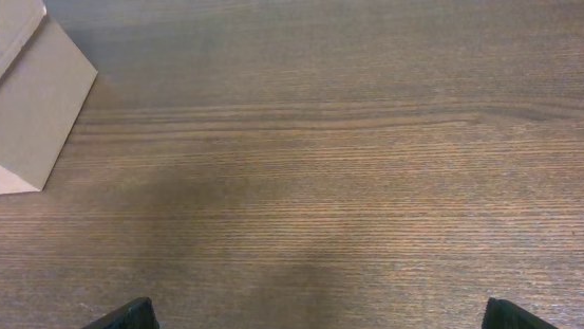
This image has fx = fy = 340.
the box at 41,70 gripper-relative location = left 9 inches / up 2 inches / forward 8 inches
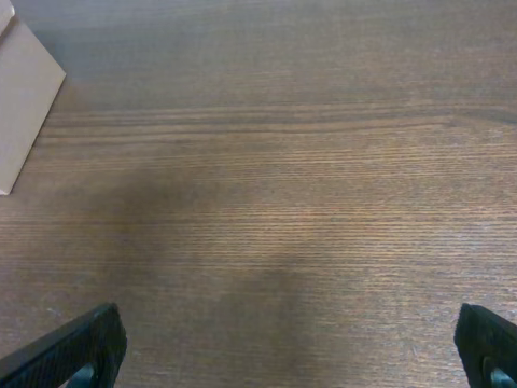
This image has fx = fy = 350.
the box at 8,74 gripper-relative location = left 8 inches / up 2 inches / forward 8 inches
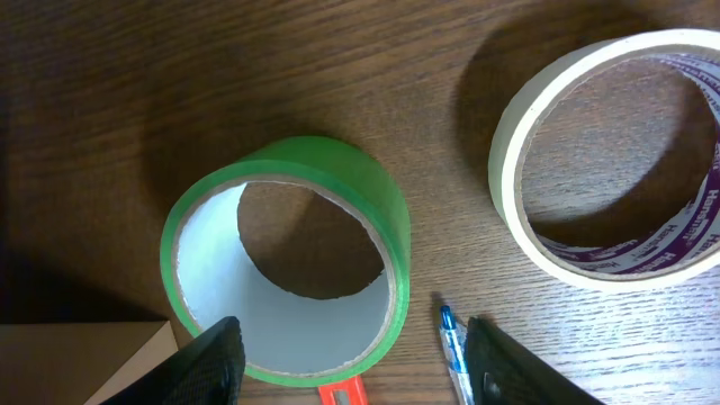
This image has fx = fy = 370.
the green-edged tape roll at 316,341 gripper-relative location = left 1 inch / down 2 inches / forward 2 inches
